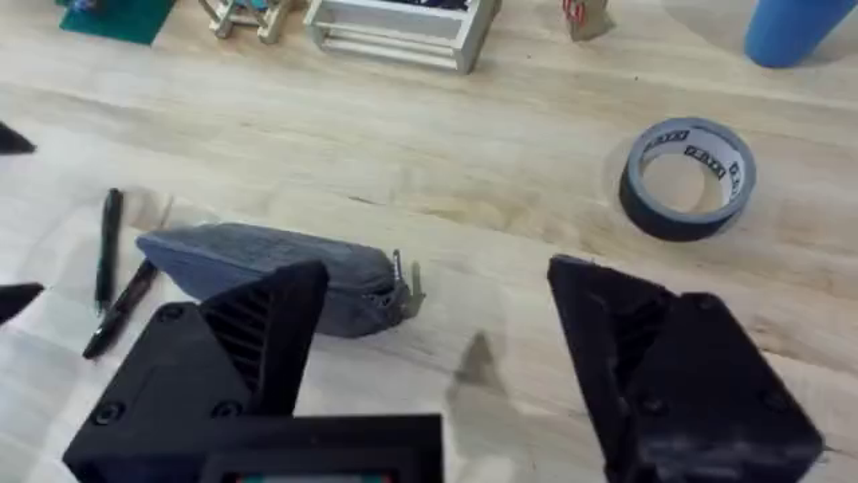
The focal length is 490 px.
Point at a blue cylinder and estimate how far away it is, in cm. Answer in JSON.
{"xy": [794, 22], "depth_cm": 39.5}
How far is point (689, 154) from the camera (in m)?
0.434
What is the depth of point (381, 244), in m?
0.469
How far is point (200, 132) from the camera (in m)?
0.560
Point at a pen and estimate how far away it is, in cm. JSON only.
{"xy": [111, 213], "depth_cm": 53.7}
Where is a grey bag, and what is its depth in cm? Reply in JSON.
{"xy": [216, 256], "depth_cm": 39.2}
